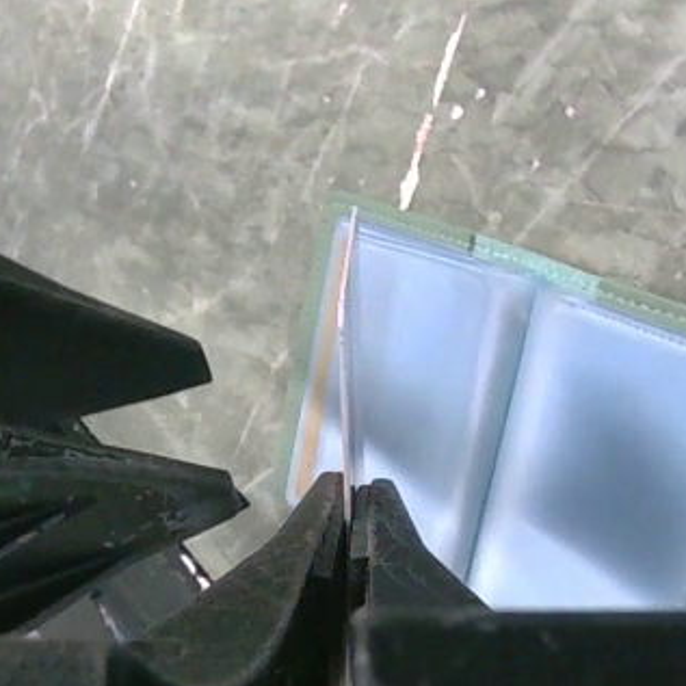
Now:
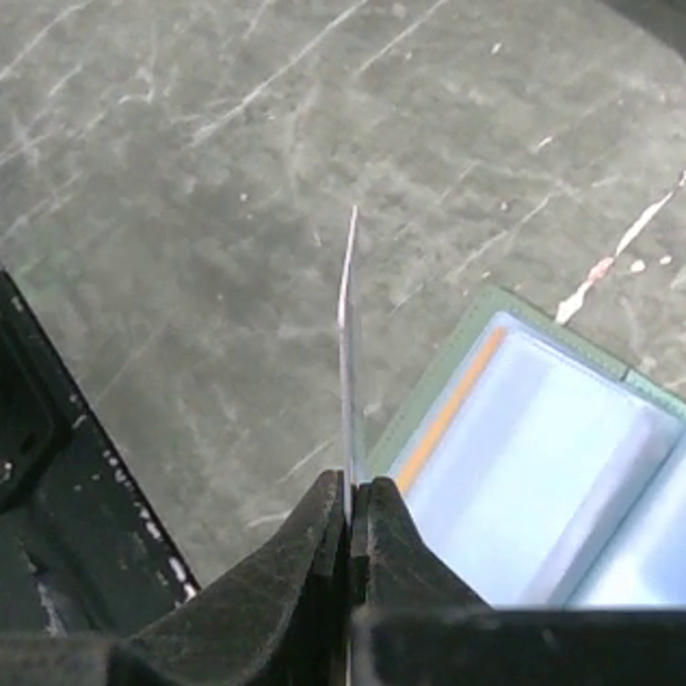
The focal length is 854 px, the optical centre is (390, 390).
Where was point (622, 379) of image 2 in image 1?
[469, 252]
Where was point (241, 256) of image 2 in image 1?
[147, 244]
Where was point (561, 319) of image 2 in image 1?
[405, 202]
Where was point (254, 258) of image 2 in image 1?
[156, 241]
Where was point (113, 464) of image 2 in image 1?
hidden
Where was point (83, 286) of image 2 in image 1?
hidden
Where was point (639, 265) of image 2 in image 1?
[457, 110]
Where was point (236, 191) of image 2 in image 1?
[127, 180]
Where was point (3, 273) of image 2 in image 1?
hidden
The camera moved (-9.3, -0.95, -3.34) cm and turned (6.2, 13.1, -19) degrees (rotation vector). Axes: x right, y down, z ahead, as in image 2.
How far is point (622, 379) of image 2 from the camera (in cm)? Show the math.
In image 1: (469, 252)
Lens distortion: small
Corrected for the turn = (469, 252) rotated by (-6.2, -13.1, 19) degrees = (302, 345)
Parallax in x = 302 - 622 = -320 px
Pixels from centre = 302 - 390 = -88 px
Depth = (focal length * move right - pixels from centre * move ahead) / parallax = (854 * (-9.3) - (-88) * (-3.34)) / (-320) = (-7942.2 - 293.92) / (-320) = -8236.12 / (-320) = 25.7 cm
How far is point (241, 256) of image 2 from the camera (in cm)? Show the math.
In image 1: (147, 244)
Lens distortion: small
Corrected for the turn = (147, 244) rotated by (-6.2, -13.1, 19) degrees = (-20, 218)
Parallax in x = -20 - 241 = -261 px
Pixels from centre = -20 - 390 = -410 px
Depth = (focal length * move right - pixels from centre * move ahead) / parallax = (854 * (-9.3) - (-410) * (-3.34)) / (-261) = (-7942.2 - 1369.4) / (-261) = -9311.6 / (-261) = 35.7 cm
